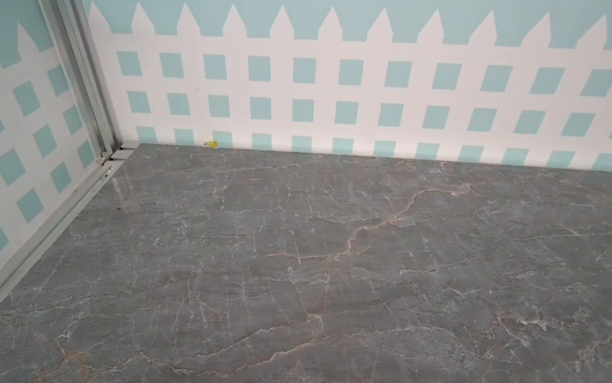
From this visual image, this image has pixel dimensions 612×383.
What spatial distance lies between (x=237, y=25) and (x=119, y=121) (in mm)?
226

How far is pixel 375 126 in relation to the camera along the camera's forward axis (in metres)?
0.50

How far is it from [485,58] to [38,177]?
21.85 inches

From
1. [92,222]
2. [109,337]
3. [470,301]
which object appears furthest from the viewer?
[92,222]

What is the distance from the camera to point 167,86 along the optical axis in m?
0.48

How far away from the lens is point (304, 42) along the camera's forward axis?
0.44 m

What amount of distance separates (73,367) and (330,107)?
39.6 centimetres

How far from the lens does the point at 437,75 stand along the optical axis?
0.46 m

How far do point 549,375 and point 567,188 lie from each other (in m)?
0.26

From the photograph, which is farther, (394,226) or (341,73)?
(341,73)

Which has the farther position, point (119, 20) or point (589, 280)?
point (119, 20)

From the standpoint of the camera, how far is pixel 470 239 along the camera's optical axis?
1.156ft

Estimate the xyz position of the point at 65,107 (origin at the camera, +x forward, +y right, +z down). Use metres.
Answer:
(0.429, -0.310, -0.100)

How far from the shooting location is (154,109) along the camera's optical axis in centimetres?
49.3

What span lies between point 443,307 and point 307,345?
0.12 metres

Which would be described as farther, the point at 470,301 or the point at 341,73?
the point at 341,73

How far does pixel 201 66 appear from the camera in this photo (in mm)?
461

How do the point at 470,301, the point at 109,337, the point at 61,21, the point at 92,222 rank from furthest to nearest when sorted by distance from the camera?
the point at 61,21
the point at 92,222
the point at 470,301
the point at 109,337

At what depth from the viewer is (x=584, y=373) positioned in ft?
0.80

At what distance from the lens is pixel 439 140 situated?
504 millimetres

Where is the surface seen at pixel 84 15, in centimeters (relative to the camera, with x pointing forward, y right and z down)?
(42.8, -27.7, -20.3)

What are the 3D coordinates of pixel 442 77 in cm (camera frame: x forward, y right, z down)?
(46.1, 17.0, -13.2)

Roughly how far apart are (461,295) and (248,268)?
184 millimetres
